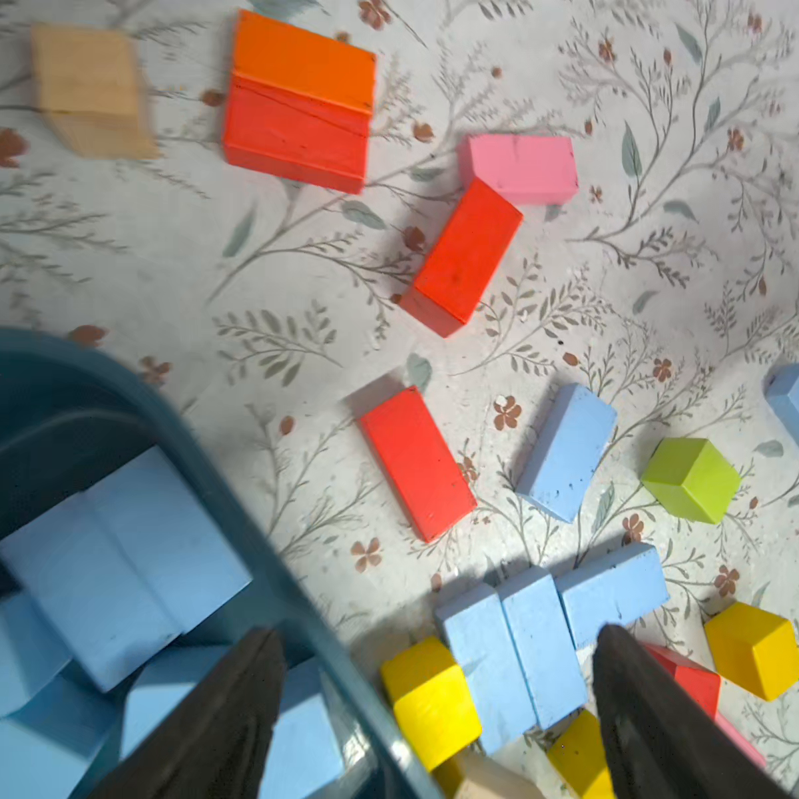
If you stood behind the camera looking the way it points, which hand would be on the side of the pink brick at 525,168: left or right?
right
If the red block at 400,428 got shoved toward the pink brick at 525,168, would it move to the right from the camera's view?
yes
To reach the yellow cube at 751,636 starting at the red block at 400,428, which would be the wrong way to move in the image, left or right?
left
